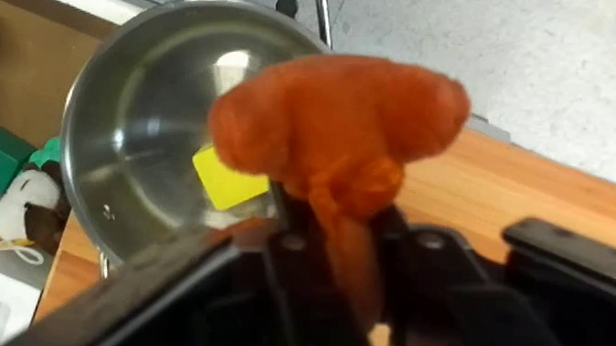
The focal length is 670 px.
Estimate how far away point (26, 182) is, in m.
0.420
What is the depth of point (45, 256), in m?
0.391
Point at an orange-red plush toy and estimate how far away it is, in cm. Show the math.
Location: (342, 110)
Edge pixels: (209, 119), (395, 198)
Size in pixels = sqrt((395 - 209)^2 + (198 - 119)^2) = 202 px
True size ≈ 4.5 cm
Distance = focal length * true size / size in pixels = 670 * 4.5 / 202 = 14.9 cm
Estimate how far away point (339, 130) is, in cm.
14.4
